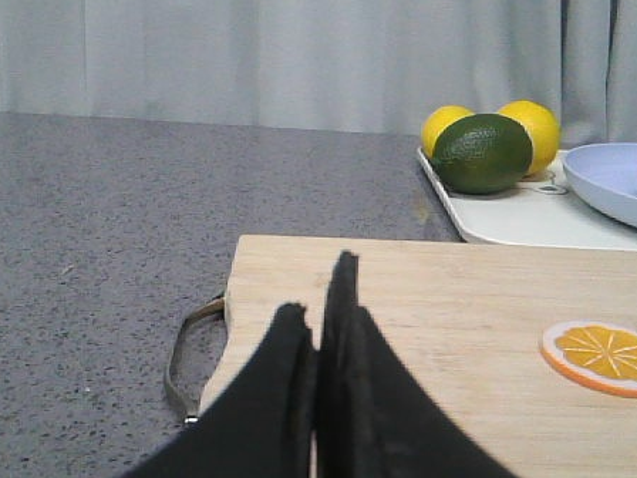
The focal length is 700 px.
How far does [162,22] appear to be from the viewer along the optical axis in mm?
715

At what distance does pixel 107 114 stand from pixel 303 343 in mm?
702

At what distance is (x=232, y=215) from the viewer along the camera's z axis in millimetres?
496

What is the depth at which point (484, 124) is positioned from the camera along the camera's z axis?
1.803 ft

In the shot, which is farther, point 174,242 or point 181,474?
point 174,242

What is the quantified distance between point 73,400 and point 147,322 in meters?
0.068

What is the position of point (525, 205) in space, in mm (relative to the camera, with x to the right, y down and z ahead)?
(165, -27, 554)

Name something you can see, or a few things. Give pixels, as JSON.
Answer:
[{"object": "plate", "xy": [626, 188]}]

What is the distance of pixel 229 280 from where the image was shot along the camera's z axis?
0.361 m

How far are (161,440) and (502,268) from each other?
217 millimetres

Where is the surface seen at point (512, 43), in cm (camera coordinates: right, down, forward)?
(21.1, -21.2, 74.5)

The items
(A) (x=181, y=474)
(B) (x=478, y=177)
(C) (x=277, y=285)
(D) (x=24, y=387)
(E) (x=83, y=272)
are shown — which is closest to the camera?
(A) (x=181, y=474)

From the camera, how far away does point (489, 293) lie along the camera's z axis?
1.194 ft

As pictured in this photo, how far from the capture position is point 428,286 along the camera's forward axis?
0.367 meters

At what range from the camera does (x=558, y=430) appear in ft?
0.852

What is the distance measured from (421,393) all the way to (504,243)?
1.230 ft

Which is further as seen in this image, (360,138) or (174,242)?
(360,138)

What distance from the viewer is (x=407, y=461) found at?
0.229ft
